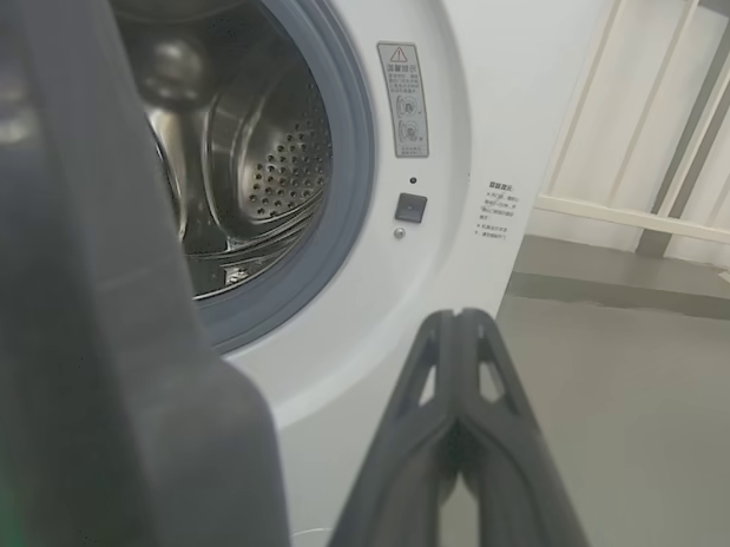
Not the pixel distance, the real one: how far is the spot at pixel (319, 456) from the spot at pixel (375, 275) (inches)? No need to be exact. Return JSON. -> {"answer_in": 7}
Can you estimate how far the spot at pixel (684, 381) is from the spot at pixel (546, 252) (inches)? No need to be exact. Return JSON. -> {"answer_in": 20}
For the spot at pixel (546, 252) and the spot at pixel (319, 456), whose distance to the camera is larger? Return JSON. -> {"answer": "spot at pixel (546, 252)"}
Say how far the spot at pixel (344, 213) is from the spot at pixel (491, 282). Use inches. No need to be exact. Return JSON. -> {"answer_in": 5}
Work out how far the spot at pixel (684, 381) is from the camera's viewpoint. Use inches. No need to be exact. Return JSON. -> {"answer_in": 47}
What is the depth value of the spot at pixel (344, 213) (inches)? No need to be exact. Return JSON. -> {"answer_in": 17}
